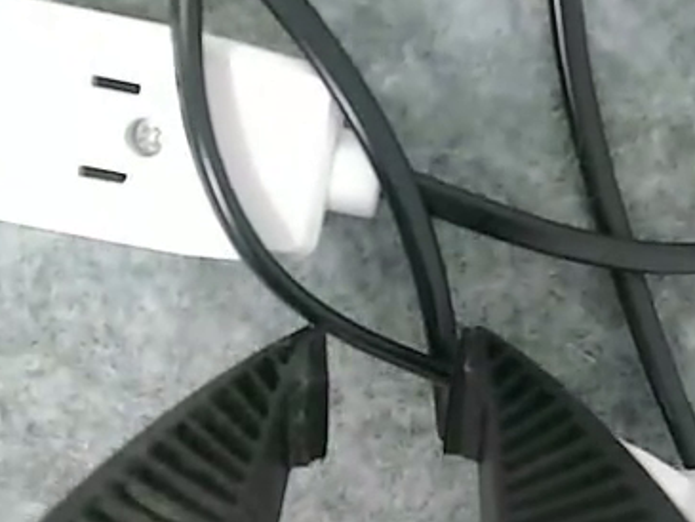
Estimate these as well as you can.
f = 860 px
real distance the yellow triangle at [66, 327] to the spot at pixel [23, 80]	Not in the image.
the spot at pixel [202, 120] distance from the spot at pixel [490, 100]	0.047 meters.
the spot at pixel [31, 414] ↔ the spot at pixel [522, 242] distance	0.084 meters.
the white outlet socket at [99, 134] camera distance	0.116 meters.
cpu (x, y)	Cpu not found.
